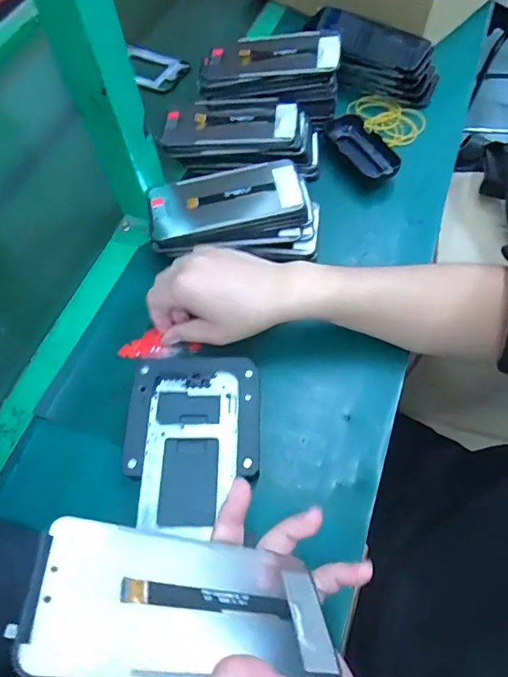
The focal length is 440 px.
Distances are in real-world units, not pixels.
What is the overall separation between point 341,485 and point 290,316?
14.8 cm

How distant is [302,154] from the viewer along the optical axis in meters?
0.51

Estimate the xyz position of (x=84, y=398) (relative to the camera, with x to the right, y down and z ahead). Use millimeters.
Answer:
(-158, 56, 415)

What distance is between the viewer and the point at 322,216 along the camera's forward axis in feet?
1.65

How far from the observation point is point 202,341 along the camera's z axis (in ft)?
1.33

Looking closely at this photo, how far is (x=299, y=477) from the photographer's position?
1.216 ft

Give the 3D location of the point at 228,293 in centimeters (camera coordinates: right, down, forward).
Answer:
(-2.1, -3.7, 36.5)

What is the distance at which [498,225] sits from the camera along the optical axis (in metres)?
0.55

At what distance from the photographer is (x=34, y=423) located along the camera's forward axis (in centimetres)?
40.4

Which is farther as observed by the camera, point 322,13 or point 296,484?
point 322,13

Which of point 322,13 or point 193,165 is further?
point 322,13

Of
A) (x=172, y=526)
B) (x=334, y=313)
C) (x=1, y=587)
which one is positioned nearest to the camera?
(x=1, y=587)

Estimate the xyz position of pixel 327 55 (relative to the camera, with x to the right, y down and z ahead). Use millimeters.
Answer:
(85, -329, 514)

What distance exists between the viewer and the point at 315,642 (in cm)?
23.5

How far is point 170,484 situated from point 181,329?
0.14 m

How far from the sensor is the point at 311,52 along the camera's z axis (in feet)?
1.72

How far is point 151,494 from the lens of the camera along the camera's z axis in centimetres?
34.8

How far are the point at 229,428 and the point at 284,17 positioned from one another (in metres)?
0.65

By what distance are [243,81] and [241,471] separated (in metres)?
0.44

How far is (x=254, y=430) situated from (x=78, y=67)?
12.93 inches

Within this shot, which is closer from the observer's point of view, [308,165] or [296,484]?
[296,484]

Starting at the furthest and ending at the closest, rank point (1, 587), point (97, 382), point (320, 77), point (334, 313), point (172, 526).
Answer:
point (320, 77)
point (97, 382)
point (334, 313)
point (172, 526)
point (1, 587)

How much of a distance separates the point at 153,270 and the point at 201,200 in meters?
0.09
